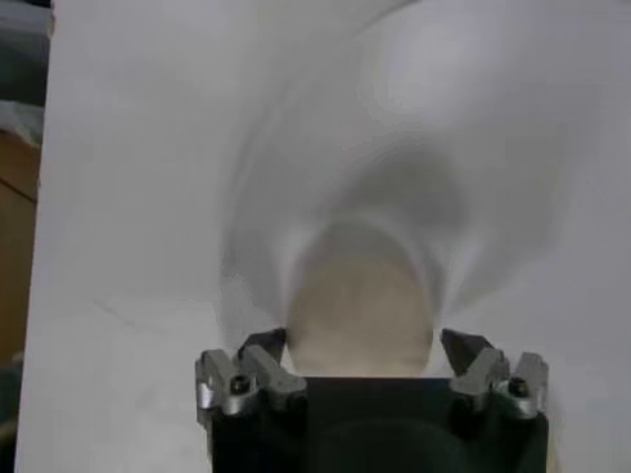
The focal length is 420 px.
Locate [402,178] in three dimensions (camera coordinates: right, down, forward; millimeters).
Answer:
(50, -33, 236)

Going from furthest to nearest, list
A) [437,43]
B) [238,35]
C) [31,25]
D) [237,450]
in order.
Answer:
1. [31,25]
2. [238,35]
3. [437,43]
4. [237,450]

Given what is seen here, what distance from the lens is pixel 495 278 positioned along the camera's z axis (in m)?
0.237

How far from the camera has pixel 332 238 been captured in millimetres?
240

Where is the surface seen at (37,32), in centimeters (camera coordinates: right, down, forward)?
(-47.9, -35.3, 76.2)

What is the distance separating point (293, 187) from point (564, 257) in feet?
0.528

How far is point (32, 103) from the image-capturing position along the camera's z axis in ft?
2.589

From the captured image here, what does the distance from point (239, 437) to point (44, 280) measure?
0.623 ft

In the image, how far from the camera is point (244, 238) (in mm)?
234

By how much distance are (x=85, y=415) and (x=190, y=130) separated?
184 millimetres

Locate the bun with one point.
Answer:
(360, 319)

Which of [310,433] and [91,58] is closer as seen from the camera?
[310,433]

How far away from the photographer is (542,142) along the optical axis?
0.746 ft

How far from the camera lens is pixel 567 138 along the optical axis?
22.6 cm

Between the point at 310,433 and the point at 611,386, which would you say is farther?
the point at 611,386

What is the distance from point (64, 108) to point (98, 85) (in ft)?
0.079

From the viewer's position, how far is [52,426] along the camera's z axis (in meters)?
0.266

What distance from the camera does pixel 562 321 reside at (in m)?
0.235
